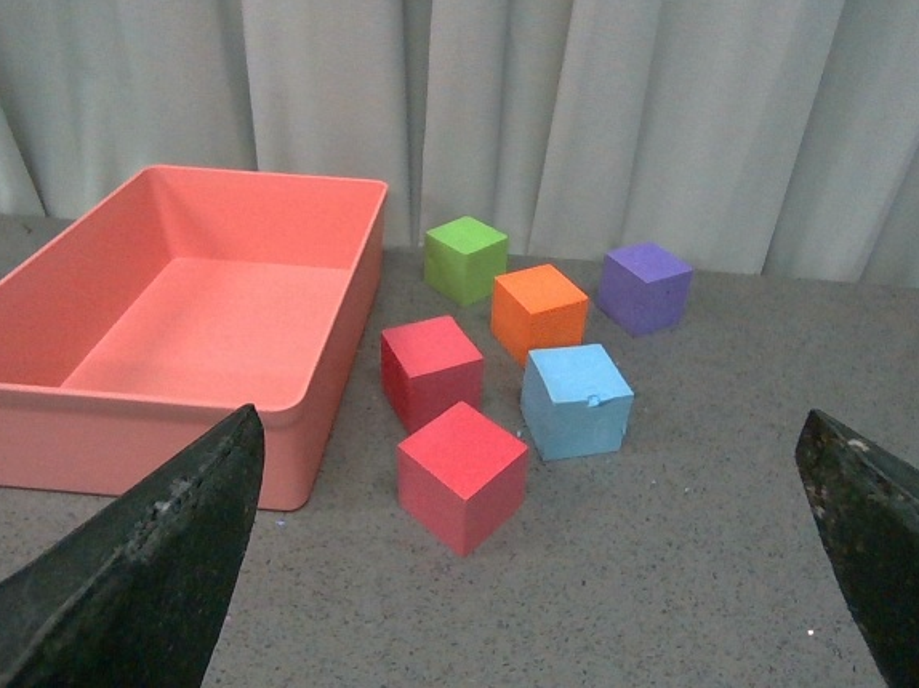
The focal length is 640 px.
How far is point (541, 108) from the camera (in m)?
0.66
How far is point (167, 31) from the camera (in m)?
0.62
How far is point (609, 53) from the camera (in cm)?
59.3
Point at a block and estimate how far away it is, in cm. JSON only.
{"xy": [461, 468], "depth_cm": 38.0}
